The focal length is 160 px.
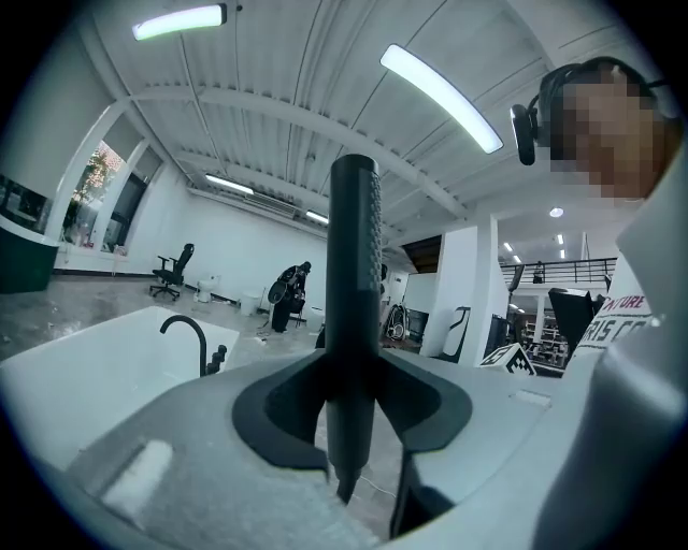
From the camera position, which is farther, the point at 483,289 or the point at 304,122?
the point at 483,289

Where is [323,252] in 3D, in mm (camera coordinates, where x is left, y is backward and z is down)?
(655, -4602, -521)

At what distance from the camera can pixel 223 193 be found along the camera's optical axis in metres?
3.441

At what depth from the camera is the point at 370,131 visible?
151.0 cm

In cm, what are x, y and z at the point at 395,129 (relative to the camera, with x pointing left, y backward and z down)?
(-53.6, -138.9, -154.7)

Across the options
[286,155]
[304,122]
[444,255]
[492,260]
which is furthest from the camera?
[444,255]

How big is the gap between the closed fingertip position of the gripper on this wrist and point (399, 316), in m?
1.898

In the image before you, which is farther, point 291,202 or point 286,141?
point 291,202

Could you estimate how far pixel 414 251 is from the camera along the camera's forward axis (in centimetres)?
397.1

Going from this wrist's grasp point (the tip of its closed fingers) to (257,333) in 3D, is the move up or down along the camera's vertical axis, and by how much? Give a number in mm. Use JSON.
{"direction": "down", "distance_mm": 1044}

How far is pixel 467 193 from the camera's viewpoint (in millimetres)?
1905

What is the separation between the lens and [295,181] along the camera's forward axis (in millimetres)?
2860

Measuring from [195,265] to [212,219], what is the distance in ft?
4.339

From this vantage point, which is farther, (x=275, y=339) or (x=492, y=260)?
(x=275, y=339)

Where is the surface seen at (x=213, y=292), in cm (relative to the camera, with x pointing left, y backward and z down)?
(344.8, -351.4, 56.8)

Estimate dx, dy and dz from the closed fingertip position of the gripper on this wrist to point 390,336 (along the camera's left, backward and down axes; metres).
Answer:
(-0.513, -1.654, 0.711)

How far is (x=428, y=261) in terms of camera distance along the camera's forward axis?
375.7 centimetres

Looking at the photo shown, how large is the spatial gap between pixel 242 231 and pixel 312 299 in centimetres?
267.2

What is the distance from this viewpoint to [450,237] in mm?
2705

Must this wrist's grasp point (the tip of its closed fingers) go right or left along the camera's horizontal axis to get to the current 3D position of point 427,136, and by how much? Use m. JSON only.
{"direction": "right", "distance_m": 0.871}

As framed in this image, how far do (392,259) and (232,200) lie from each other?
15.877 ft

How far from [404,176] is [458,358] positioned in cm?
275.3

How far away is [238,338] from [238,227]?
3.861m

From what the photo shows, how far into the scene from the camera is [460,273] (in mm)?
2615

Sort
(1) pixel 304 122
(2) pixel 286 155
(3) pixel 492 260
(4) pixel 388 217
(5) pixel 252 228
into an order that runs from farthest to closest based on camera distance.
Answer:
1. (5) pixel 252 228
2. (4) pixel 388 217
3. (2) pixel 286 155
4. (3) pixel 492 260
5. (1) pixel 304 122

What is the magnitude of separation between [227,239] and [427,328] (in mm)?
5061

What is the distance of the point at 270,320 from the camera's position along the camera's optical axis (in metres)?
3.359
